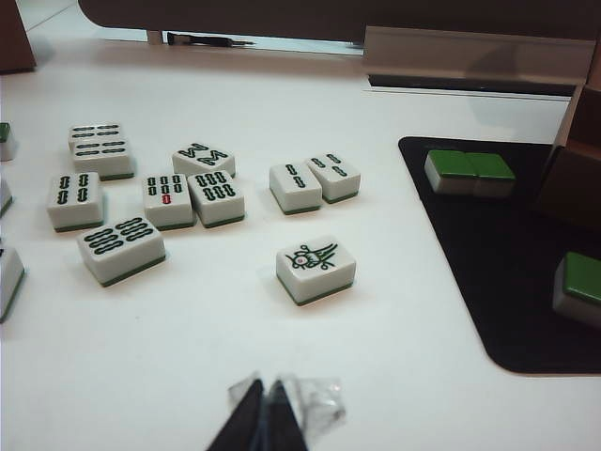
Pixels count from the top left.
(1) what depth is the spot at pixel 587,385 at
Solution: Around 9.3 inches.
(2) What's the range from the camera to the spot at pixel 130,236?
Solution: Around 10.8 inches.
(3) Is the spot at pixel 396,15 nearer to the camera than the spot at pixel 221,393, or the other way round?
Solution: The spot at pixel 221,393.
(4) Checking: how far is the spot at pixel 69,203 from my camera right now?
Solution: Around 11.7 inches.
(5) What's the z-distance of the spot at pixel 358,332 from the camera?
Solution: Around 10.0 inches.
